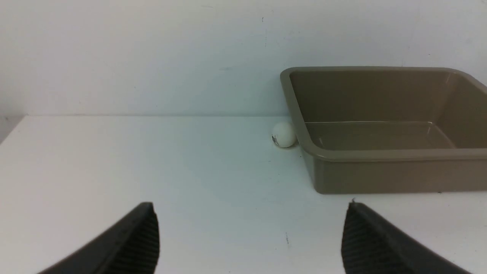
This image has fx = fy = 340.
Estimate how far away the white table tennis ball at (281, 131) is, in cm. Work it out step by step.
Physical span ≈ 3.8 cm
Edge pixels: (279, 122), (286, 147)
Span in pixels = √((286 - 279)² + (147 - 122)²) = 26 px
Distance = focal length · physical span / span in pixels = 340 · 3.8 / 26 = 49.7 cm
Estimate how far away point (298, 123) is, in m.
0.435
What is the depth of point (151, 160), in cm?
50.2
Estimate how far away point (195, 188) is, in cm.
46.0
